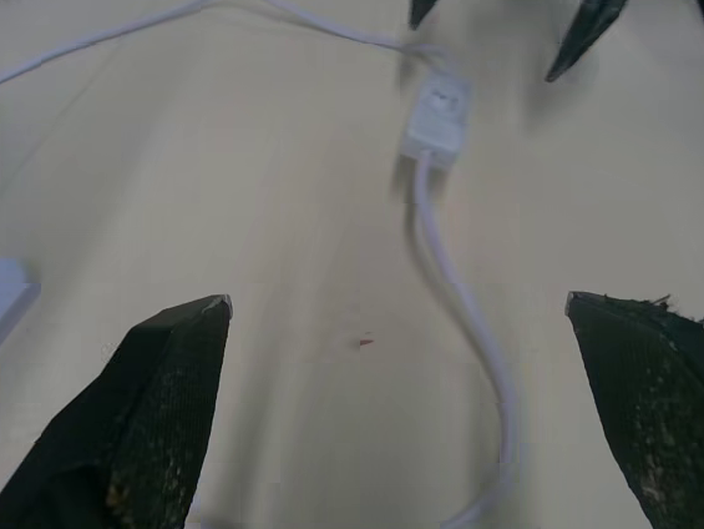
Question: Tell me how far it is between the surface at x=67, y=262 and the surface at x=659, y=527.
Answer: 24.4 cm.

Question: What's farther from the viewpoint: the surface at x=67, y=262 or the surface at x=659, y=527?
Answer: The surface at x=67, y=262.

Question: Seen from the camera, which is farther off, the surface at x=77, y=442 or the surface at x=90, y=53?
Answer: The surface at x=90, y=53.

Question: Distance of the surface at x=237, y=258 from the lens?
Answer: 22.4 cm.

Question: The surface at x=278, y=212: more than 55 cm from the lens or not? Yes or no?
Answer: No.

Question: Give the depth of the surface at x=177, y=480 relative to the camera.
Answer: 7.3 cm.

